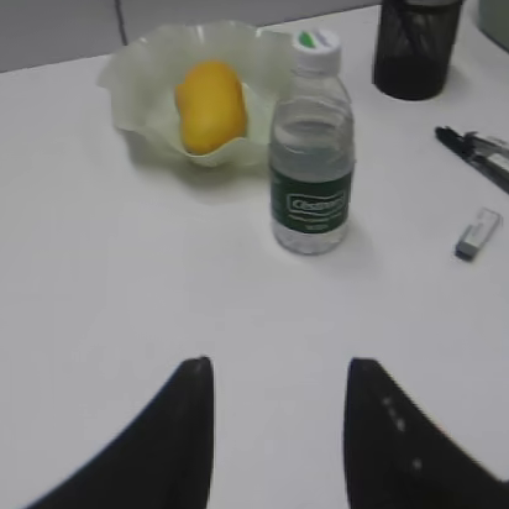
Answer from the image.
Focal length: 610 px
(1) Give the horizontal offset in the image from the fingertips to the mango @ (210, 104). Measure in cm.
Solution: Probably 5.2 centimetres to the left.
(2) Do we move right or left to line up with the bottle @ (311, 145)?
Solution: Right.
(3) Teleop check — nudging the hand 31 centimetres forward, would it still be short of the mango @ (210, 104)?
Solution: Yes
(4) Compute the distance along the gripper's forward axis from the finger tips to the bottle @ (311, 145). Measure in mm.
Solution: 297 millimetres.
